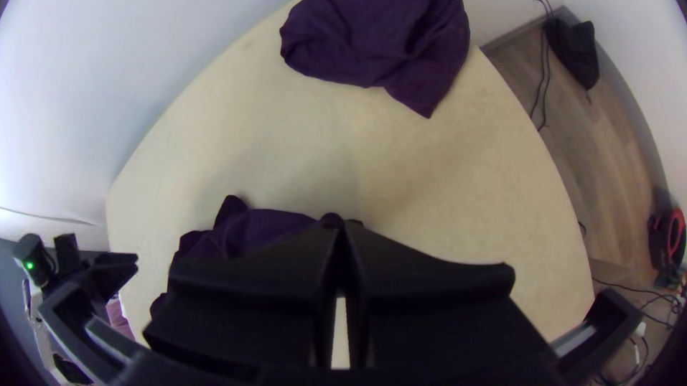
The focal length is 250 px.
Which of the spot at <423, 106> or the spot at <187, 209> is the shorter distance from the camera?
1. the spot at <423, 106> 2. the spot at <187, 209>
1.

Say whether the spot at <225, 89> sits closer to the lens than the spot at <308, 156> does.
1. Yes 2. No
2.

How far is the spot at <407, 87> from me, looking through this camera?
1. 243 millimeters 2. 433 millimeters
1.

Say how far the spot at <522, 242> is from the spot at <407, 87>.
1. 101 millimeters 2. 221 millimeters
2.

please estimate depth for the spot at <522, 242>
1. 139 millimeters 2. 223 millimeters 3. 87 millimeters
2.

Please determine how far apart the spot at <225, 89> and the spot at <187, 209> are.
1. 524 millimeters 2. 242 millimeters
2.

